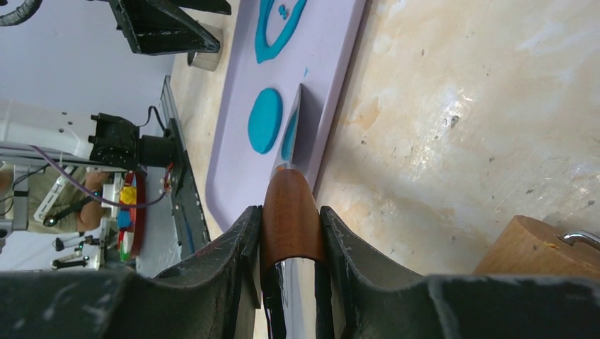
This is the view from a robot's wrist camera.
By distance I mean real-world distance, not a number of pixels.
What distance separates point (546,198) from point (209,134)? 42.6 centimeters
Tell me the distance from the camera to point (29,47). 67.2 centimeters
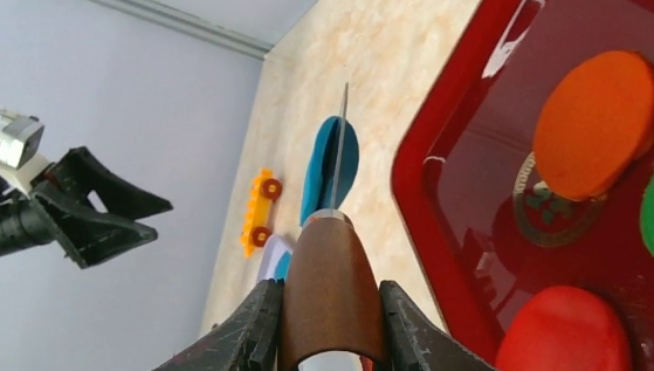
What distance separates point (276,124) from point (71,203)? 34.6 centimeters
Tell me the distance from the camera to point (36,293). 92.9 centimeters
